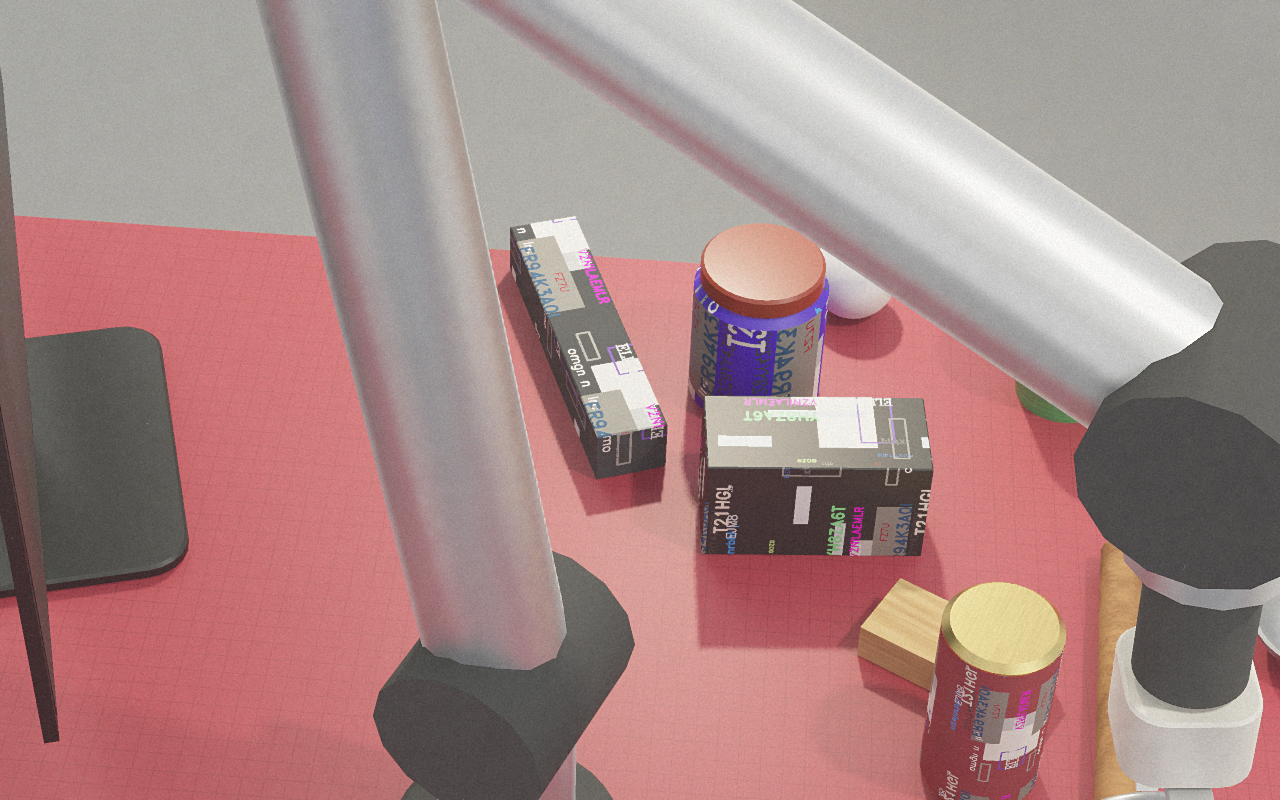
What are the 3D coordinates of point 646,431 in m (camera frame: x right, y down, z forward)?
(0.004, 0.019, 1.628)

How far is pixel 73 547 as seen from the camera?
1.575 m

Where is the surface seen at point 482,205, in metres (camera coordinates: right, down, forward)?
(-0.171, -0.212, 2.887)

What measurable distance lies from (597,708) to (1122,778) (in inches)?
12.44

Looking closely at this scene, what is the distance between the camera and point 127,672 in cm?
151.8

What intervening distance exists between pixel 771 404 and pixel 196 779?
0.404 m

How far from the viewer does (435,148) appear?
109.8 cm

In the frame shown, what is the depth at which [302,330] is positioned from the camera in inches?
68.37

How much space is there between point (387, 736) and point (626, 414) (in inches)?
14.99

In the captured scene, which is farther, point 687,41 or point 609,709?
point 609,709

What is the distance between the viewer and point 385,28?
105.4 centimetres

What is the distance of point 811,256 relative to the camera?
1.639 metres

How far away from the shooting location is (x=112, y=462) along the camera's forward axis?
1.628m

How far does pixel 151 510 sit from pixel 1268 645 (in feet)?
2.179

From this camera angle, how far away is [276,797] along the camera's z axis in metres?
1.456

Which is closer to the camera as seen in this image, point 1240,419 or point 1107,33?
point 1240,419
